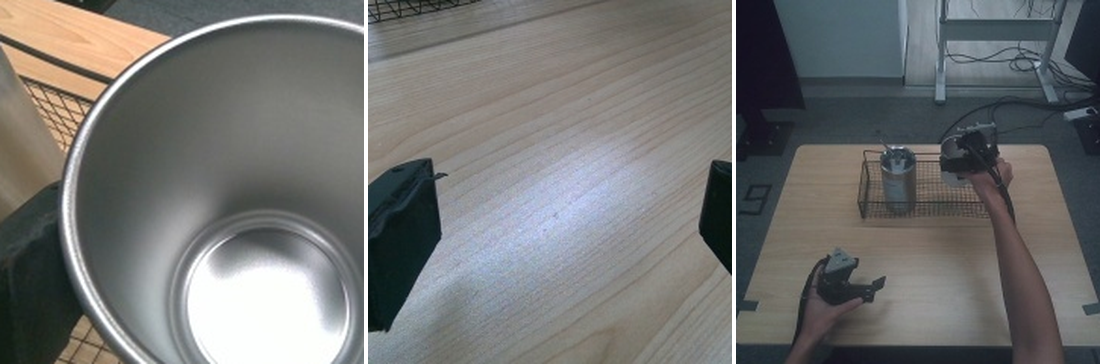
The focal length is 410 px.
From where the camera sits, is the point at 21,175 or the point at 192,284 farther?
the point at 21,175

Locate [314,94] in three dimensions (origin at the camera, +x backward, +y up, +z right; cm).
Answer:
(-8.9, 2.0, 3.0)

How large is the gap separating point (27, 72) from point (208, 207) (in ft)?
1.07

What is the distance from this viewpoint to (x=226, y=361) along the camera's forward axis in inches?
3.93

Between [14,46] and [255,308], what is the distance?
377 millimetres

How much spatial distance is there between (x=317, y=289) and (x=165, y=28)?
138.3 centimetres

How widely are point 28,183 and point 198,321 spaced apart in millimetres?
97

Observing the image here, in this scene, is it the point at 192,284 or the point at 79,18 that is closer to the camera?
the point at 192,284

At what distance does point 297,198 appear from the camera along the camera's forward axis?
0.357 ft

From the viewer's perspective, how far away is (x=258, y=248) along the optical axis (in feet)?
0.38

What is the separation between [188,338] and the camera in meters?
0.10

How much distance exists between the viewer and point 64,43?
39.9 cm

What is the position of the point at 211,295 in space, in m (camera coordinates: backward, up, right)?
(-0.109, -0.030, 0.008)

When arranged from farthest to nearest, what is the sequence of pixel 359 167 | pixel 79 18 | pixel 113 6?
pixel 113 6, pixel 79 18, pixel 359 167

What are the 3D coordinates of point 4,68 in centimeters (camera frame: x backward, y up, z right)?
(-15.0, 3.9, -6.0)

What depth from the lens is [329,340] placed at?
98mm

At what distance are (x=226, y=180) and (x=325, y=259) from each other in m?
0.04

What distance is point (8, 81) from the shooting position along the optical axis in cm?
15.1

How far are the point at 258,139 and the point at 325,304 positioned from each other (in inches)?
1.85

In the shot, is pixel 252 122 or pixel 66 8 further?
pixel 66 8

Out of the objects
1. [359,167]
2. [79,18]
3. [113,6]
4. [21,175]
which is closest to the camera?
[359,167]

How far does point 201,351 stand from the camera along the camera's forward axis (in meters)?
0.10

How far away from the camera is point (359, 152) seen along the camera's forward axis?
9.0cm
